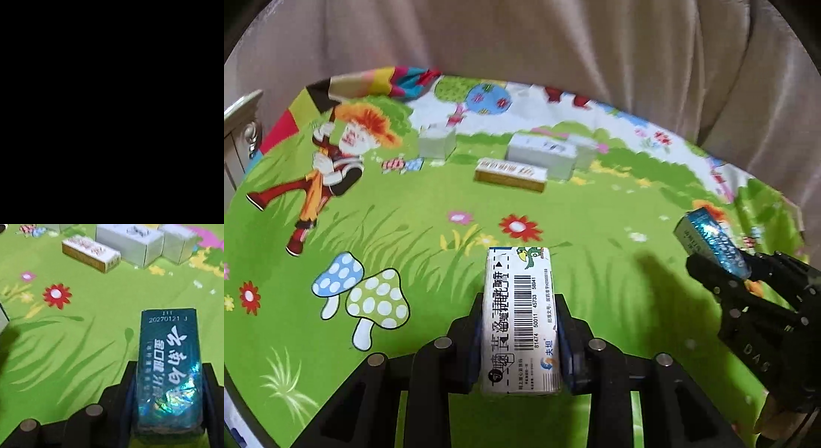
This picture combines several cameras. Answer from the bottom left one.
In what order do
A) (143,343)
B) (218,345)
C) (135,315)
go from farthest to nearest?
(135,315) > (218,345) > (143,343)

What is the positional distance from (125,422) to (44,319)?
0.159 m

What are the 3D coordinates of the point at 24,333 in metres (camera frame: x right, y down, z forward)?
(-0.084, 0.000, 0.205)

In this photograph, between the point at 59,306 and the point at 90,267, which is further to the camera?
the point at 90,267

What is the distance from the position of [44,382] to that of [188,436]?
0.125 m

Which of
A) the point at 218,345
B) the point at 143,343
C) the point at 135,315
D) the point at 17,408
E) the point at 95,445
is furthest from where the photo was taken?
the point at 135,315

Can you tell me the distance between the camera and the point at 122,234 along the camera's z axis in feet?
0.838

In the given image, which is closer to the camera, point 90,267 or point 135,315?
point 135,315

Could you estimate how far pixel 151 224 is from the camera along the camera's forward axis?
351mm

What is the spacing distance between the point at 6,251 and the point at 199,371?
0.324m

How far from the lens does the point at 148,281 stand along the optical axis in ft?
0.821

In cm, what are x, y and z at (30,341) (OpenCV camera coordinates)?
(-7.5, 0.6, 20.0)

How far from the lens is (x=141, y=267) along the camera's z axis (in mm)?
267

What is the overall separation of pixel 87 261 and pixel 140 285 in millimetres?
74

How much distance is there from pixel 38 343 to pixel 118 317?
8.0 cm

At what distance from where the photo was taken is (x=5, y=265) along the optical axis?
28.0 cm

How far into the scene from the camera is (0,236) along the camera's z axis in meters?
0.334

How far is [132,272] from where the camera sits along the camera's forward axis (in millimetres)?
261

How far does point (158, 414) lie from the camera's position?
84mm

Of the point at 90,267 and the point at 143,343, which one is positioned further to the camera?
the point at 90,267

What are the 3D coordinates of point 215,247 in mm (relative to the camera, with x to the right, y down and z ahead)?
(157, -138, 306)

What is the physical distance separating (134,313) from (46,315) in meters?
0.087

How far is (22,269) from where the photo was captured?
270 mm
